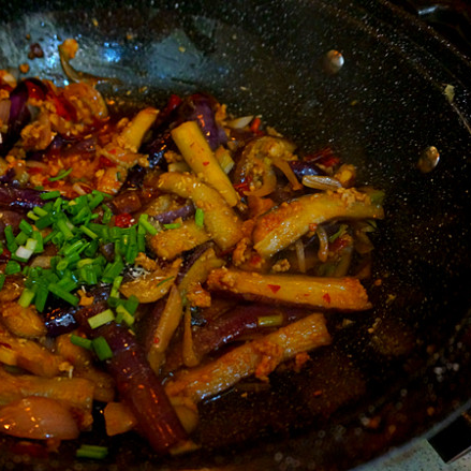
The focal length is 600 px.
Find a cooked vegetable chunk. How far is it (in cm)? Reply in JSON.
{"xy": [310, 216], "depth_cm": 27.9}
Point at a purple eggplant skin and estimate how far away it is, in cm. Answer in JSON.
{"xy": [126, 371], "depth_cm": 23.4}
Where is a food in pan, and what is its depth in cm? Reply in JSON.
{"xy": [111, 258], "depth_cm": 27.2}
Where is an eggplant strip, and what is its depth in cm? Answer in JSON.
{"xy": [0, 388], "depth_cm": 22.6}
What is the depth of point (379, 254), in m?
0.281
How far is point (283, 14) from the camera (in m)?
0.307
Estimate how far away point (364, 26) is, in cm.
28.6
